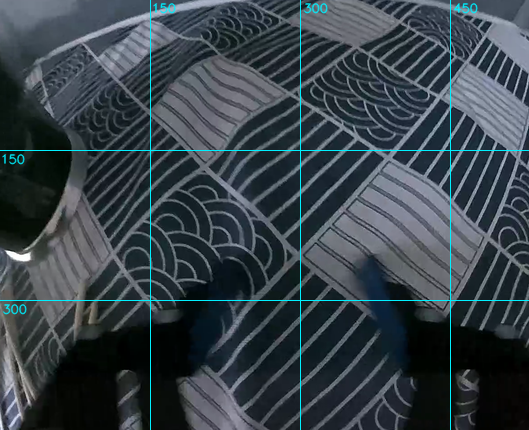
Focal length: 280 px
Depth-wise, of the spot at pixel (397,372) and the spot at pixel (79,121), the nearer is the spot at pixel (397,372).
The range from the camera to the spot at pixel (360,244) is 128 mm.
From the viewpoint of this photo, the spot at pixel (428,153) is 141 mm away.
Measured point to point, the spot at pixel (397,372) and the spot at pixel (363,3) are 304 mm apart.
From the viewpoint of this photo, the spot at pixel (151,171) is 160 mm away.
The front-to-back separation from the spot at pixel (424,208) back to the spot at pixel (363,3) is 74 mm.
